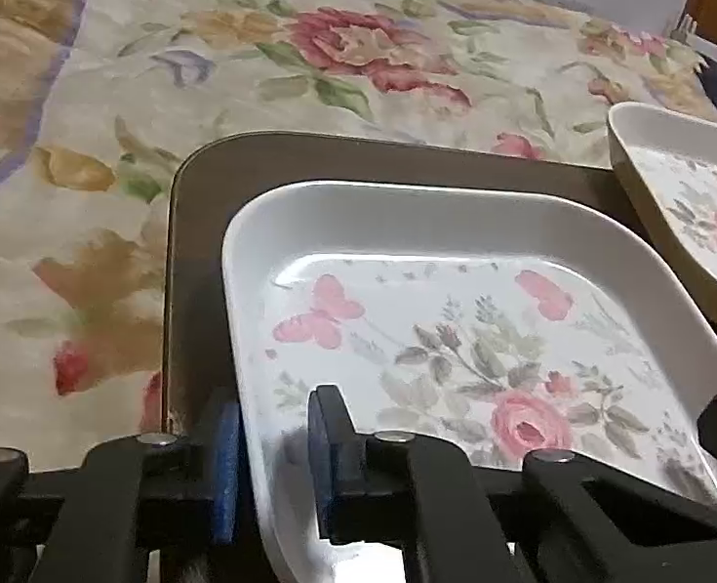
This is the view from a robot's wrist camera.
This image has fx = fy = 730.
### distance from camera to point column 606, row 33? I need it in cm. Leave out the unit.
129.7

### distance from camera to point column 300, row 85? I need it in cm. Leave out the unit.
85.9

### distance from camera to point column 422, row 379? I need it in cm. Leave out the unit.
19.0

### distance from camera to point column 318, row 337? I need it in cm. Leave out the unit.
19.2

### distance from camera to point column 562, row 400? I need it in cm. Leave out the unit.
19.5

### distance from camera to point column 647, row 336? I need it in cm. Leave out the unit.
22.1

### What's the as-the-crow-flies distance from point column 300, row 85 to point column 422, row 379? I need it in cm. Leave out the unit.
72.6

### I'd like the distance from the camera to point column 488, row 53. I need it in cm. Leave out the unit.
112.2

